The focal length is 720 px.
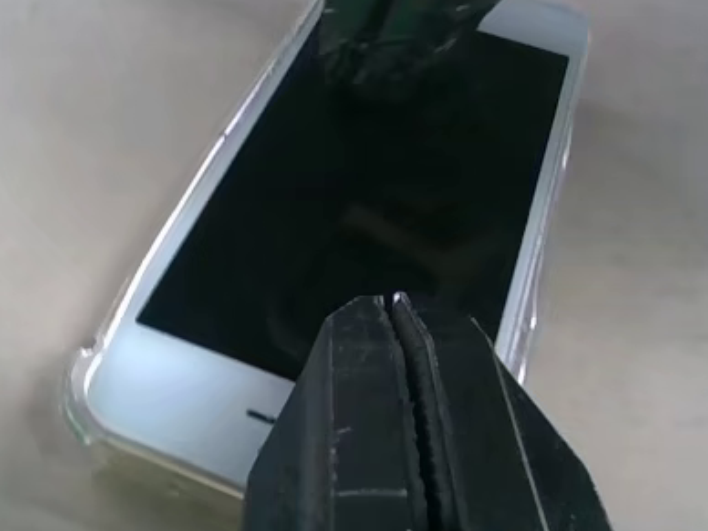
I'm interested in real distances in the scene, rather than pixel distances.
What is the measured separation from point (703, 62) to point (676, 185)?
0.152ft

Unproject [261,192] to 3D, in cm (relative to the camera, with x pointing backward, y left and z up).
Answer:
(-12.0, 1.5, 1.2)

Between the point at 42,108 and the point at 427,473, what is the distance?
0.105 meters

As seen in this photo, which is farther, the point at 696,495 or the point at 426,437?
the point at 696,495

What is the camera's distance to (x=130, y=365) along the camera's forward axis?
9.9cm

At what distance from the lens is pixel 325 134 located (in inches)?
5.04

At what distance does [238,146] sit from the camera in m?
0.126

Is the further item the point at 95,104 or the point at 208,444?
the point at 95,104

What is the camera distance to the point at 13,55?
139mm

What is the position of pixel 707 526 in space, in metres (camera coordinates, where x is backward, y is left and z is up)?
(-0.101, -0.049, -0.037)

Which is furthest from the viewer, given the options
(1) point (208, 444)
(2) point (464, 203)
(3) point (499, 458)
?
(2) point (464, 203)

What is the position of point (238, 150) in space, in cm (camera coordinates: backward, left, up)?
(-12.5, 2.0, 2.0)

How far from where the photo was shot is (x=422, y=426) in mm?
66

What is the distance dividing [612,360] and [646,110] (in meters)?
0.066

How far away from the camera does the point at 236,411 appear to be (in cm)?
9.6

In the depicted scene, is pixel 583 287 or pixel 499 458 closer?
pixel 499 458

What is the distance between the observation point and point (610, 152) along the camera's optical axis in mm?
144

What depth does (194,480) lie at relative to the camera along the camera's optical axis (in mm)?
91

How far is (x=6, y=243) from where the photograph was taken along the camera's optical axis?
0.113m

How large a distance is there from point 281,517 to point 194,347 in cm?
4.6

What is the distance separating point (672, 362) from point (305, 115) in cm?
7.5

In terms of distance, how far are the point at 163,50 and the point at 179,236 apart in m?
0.050

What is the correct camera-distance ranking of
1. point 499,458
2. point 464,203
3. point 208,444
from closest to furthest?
point 499,458 → point 208,444 → point 464,203
